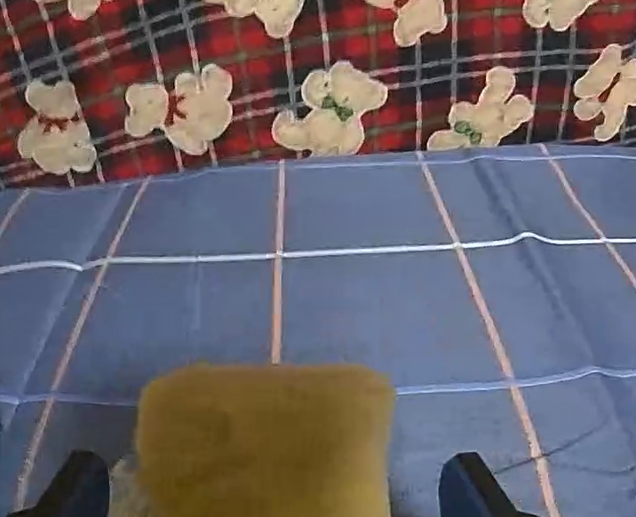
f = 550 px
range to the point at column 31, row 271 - 27.1 cm
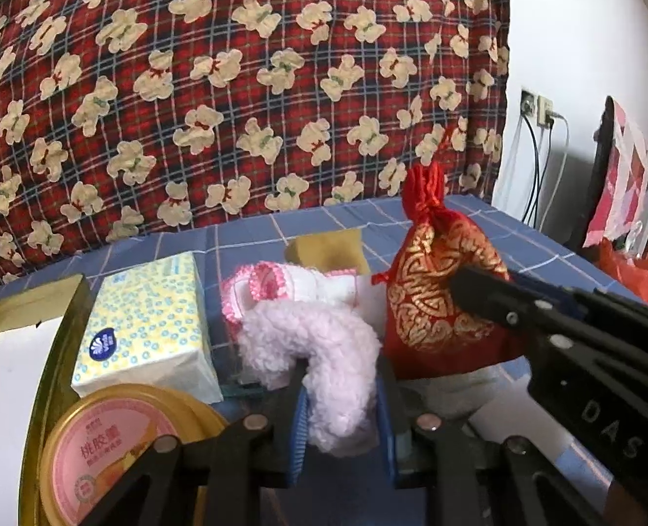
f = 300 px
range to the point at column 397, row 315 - 14.3 cm
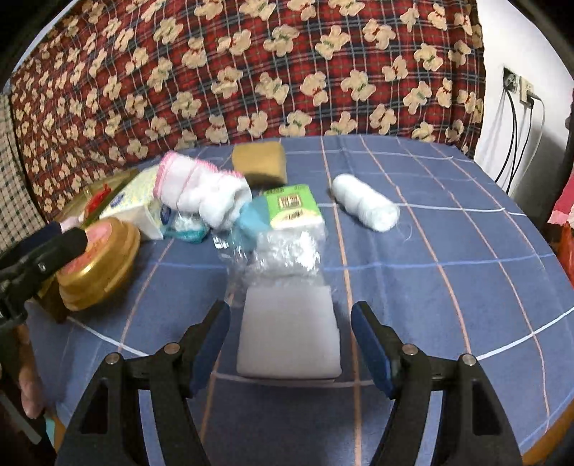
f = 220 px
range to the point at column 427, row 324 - 12.9 cm
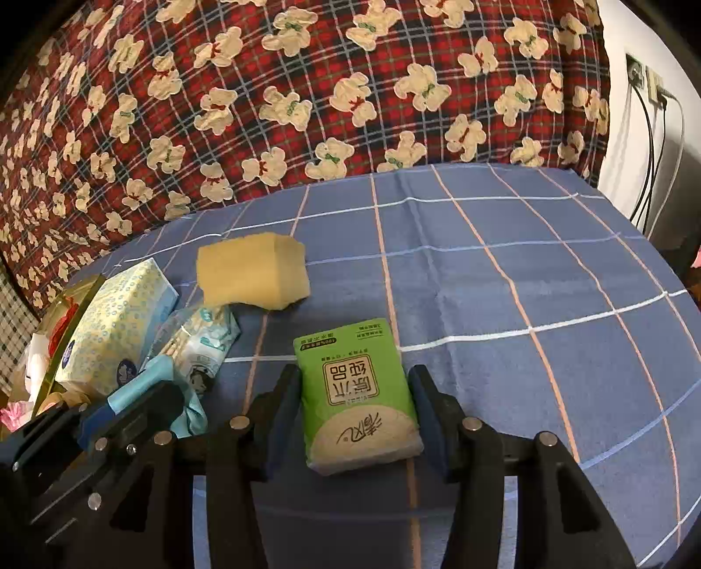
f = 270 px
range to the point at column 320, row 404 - 10.7 cm
